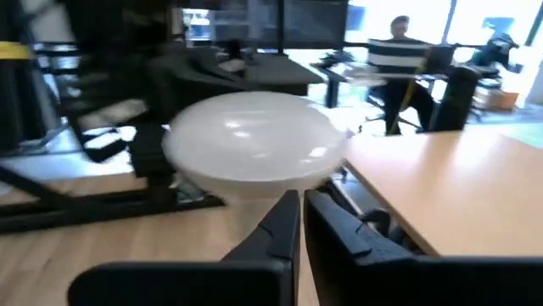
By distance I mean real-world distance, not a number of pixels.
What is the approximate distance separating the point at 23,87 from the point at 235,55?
2.682 meters

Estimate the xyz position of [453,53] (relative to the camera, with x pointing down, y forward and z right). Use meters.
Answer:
(-0.782, 2.142, 1.390)

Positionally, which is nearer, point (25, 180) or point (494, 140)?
point (25, 180)

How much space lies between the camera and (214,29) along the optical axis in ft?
9.210

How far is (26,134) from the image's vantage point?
7.196ft

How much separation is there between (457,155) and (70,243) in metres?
1.053

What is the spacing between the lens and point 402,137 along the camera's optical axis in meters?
1.019

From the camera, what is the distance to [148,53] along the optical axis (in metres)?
0.215

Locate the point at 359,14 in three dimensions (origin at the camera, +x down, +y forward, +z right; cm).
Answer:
(-161.3, 316.4, 95.8)

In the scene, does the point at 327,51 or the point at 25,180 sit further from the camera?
the point at 327,51

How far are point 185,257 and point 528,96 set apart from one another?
5.232 metres

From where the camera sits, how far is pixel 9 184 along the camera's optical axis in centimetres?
46.5

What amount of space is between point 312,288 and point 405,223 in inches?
11.30

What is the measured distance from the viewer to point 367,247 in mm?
62

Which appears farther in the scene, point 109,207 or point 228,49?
point 109,207

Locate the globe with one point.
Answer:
(254, 149)

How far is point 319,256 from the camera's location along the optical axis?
8.2 cm

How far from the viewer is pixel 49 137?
2.409 m
